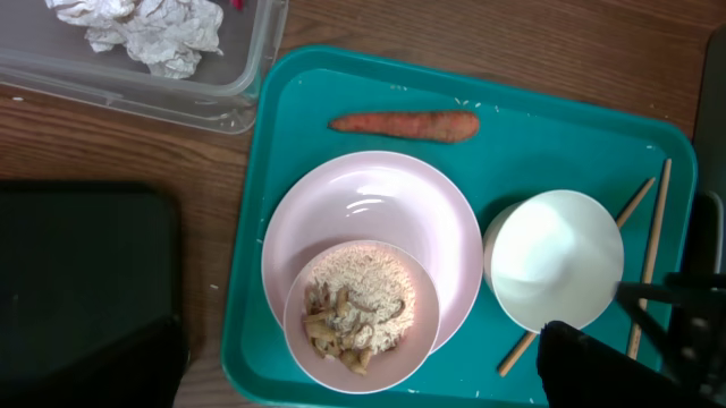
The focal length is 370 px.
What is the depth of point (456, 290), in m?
0.326
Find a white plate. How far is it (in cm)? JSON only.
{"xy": [377, 196], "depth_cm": 31.6}
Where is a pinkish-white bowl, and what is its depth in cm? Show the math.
Position in the image: (394, 364)
Edge pixels: (284, 317), (438, 317)
Span in pixels = 438 − 284 = 154 px
True span ≈ 12.2 cm
Depth = focal length × true span / span in pixels = 370 × 12.2 / 154 = 29.3 cm
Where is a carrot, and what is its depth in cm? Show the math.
Position in the image: (449, 126)
Edge pixels: (329, 126), (478, 126)
Span in pixels = 478 − 329 = 149 px
True span ≈ 12.3 cm
Depth = focal length × true span / span in pixels = 370 × 12.3 / 149 = 30.5 cm
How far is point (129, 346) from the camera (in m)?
0.074
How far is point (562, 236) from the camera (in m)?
0.333
